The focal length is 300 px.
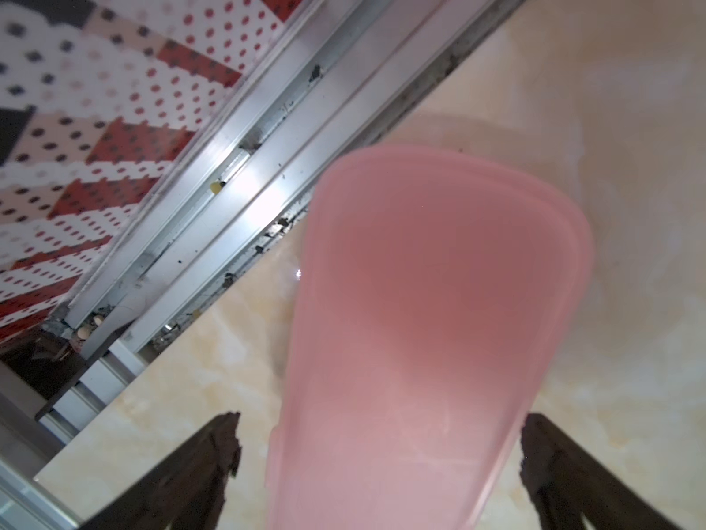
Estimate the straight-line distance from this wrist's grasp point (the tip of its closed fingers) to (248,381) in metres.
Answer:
0.06

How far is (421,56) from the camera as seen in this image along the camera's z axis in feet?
0.31

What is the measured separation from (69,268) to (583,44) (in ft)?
0.76

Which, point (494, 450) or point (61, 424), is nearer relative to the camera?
point (494, 450)

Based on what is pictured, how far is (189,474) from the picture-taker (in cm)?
7.9

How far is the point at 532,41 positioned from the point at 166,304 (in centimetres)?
16.4

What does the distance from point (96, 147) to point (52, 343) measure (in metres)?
0.16

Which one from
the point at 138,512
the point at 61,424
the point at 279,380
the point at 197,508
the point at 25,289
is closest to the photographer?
the point at 138,512

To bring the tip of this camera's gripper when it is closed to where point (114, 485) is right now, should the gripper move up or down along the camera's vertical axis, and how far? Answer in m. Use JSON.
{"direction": "down", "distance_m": 0.052}

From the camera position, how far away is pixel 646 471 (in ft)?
0.33

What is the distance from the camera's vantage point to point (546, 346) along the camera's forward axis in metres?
0.09

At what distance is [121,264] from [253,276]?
0.390 feet

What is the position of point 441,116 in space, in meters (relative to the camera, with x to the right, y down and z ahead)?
(0.025, -0.039, 0.081)

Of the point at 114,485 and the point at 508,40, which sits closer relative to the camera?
the point at 508,40

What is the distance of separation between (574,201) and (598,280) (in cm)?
2.5

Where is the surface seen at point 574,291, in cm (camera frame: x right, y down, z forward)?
(6.8, 0.8, 8.7)

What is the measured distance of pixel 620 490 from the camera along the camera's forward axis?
0.06m

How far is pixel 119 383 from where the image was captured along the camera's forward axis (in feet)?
0.53

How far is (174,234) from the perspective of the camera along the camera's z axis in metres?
0.17

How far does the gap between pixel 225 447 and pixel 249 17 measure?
0.446ft

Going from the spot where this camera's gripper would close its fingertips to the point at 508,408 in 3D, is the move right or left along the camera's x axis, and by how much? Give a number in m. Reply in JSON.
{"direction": "right", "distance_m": 0.046}

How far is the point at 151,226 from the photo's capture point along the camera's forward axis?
167 millimetres

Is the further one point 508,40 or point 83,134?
point 83,134

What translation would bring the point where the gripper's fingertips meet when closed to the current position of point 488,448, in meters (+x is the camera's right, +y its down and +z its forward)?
(0.041, 0.012, 0.009)

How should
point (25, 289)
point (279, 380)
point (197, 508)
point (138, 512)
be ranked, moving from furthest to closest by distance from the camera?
1. point (25, 289)
2. point (279, 380)
3. point (197, 508)
4. point (138, 512)

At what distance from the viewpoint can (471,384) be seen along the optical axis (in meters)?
0.10

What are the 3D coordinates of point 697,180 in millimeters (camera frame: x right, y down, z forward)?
(93, -21, 73)
